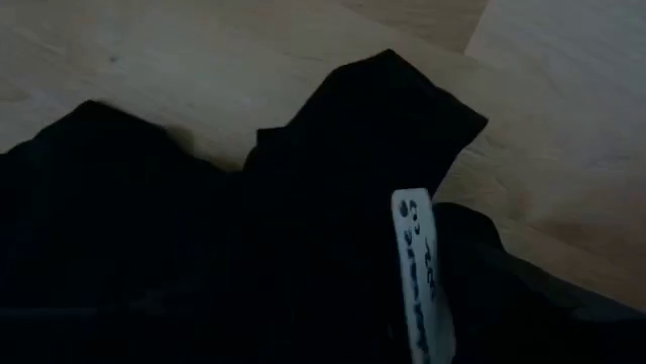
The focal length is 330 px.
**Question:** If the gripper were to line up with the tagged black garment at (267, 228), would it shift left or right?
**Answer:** Left, no doubt.

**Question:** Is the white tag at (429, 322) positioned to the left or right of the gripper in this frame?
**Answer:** I'd say right.

